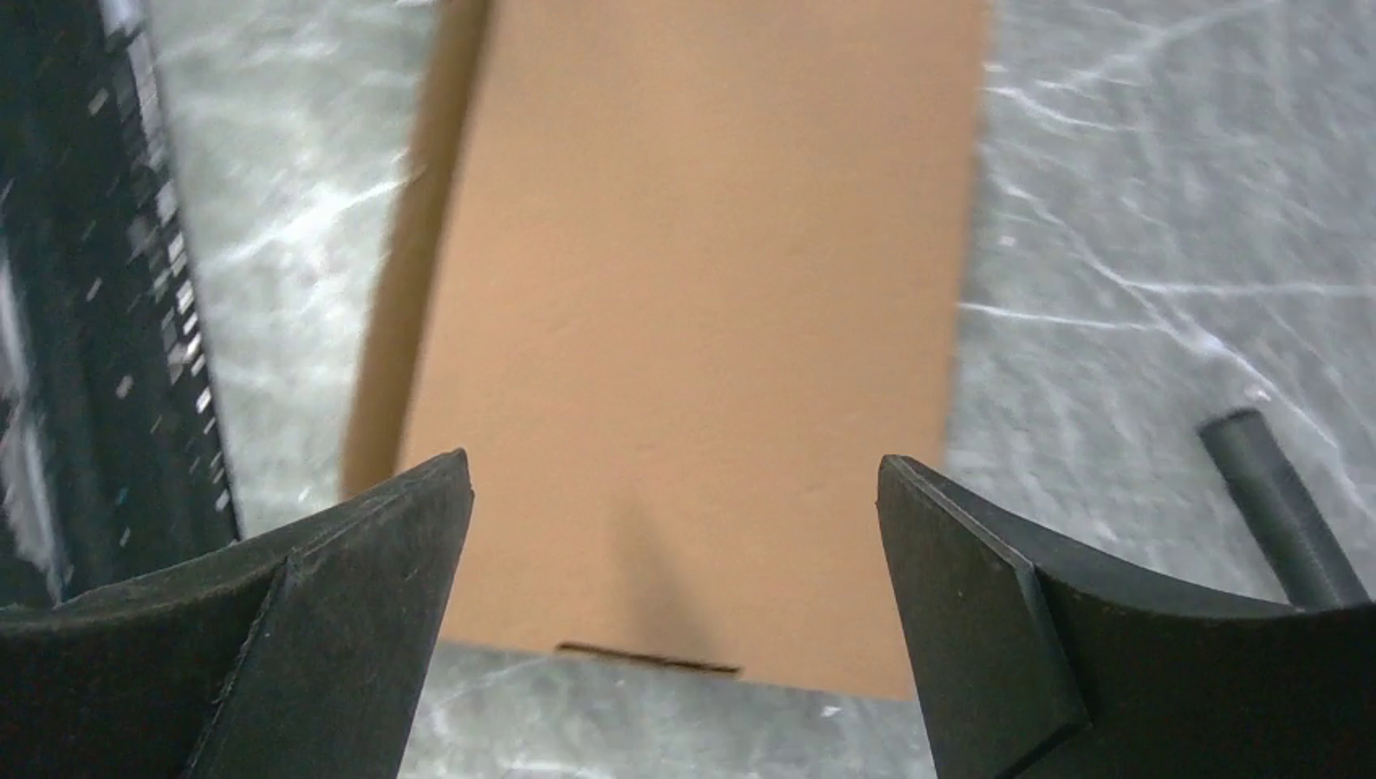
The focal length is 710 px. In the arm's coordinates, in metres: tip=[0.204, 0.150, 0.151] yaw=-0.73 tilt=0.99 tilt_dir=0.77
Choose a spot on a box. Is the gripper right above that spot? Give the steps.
Box: pixel (670, 284)
Going straight down, the gripper lands at: (656, 471)
Gap right in the picture ~ 0.004 m
Gap up in the picture ~ 0.064 m
Picture right, in the arm's axes = (cos(yaw), sin(yaw)) = (cos(-0.73), sin(-0.73)) = (0.745, -0.667)
Picture up, in the arm's axes = (-sin(yaw), cos(yaw)) = (0.667, 0.745)
Move = gap right * picture right + gap up * picture up = 0.004 * (0.745, -0.667) + 0.064 * (0.667, 0.745) = (0.046, 0.045) m
Target = tip + move = (0.204, 0.150) + (0.046, 0.045) = (0.250, 0.195) m
Length of the move = sqrt(0.046**2 + 0.045**2) = 0.064 m
Lined up (within 0.02 m)? 0.064 >= 0.02, so no
